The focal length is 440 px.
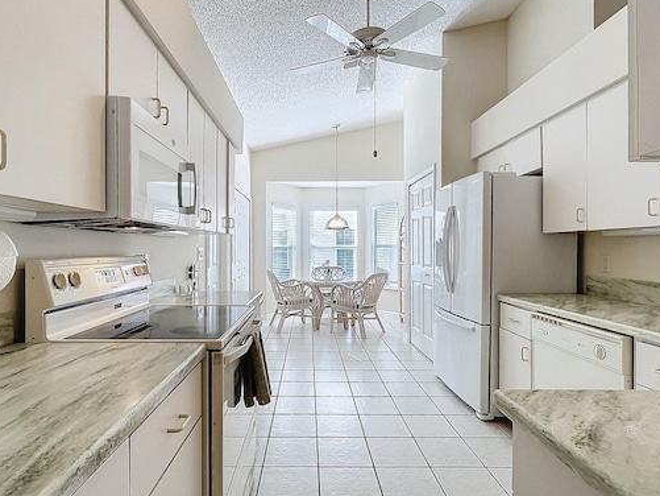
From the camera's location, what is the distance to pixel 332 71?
450cm

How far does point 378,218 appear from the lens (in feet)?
26.6

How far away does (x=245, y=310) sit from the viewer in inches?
80.7

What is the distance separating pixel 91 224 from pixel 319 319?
4.84 m

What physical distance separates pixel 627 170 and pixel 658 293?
70cm

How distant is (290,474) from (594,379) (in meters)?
1.55

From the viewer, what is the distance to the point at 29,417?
75cm

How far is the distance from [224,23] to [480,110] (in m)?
2.49

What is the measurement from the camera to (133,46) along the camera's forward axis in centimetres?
147

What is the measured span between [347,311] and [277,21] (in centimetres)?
377

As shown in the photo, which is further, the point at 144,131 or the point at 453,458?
the point at 453,458

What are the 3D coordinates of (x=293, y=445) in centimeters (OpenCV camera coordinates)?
(-22, 118, 263)

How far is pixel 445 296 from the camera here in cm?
361

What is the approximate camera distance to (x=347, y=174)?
7407 millimetres

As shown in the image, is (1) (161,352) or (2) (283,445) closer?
(1) (161,352)

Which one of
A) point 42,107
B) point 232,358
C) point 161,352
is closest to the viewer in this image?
point 42,107

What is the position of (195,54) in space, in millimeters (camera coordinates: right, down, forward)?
(-671, -960, 2148)

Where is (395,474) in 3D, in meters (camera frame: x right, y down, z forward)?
(0.34, 1.18, 2.32)

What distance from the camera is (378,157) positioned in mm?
7389

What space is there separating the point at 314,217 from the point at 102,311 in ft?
21.9

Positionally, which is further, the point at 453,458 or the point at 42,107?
the point at 453,458

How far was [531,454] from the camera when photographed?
842 millimetres

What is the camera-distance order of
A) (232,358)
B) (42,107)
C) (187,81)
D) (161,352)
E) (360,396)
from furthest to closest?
(360,396) > (187,81) > (232,358) > (161,352) > (42,107)
